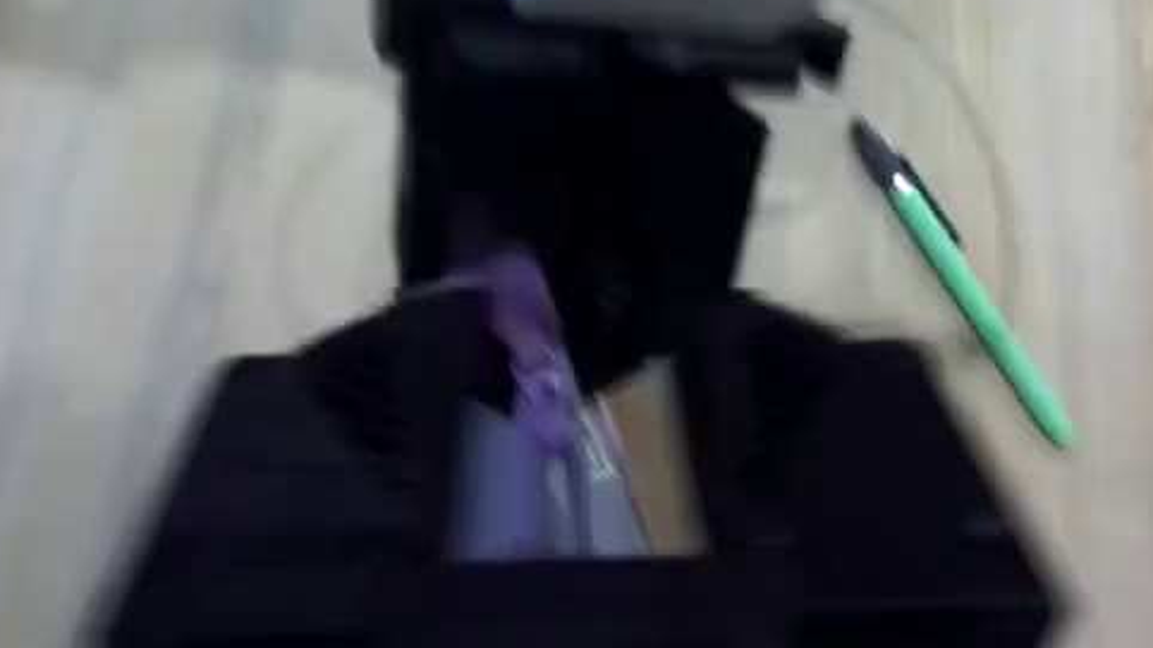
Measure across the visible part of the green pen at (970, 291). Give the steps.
Actual size ≈ 14.7 cm
Opposite edges: (856, 119), (1070, 442)
Size in the image = √((1070 - 856)² + (442 - 119)²) = 387 px
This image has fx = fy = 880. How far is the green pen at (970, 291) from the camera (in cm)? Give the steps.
Distance = focal length × actual size / size in the image = 880 × 14.7 / 387 = 33.4 cm
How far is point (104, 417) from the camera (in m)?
0.308
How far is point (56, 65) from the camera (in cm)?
34.2
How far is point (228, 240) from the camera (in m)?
0.329
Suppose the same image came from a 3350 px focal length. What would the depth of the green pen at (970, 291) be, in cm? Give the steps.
Distance = focal length × actual size / size in the image = 3350 × 14.7 / 387 = 127.2 cm
